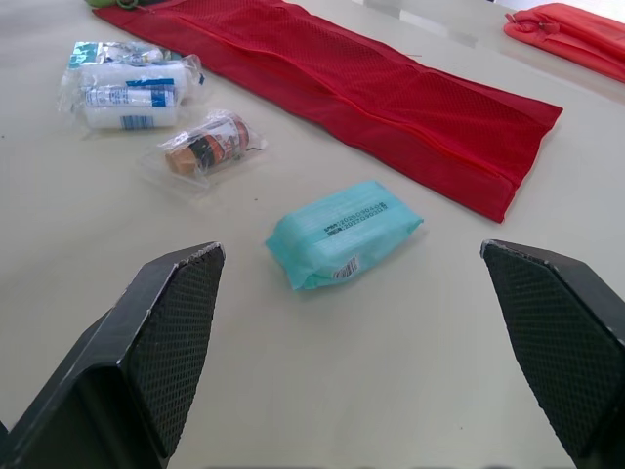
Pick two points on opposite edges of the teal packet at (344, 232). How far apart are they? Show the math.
Physical size ≈ 5.0 cm
Endpoints: (327, 198), (363, 270)
Apparent size = √((363 - 327)² + (270 - 198)²) = 80 px
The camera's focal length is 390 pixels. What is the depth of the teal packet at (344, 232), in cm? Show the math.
Distance from the camera = focal length · physical size / apparent size = 390 · 5.0 / 80 = 24.4 cm
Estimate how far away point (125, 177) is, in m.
0.28
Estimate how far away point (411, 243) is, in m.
0.26
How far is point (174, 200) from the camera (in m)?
0.27
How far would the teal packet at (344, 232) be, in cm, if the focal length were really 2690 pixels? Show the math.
Distance from the camera = focal length · physical size / apparent size = 2690 · 5.0 / 80 = 168.1 cm
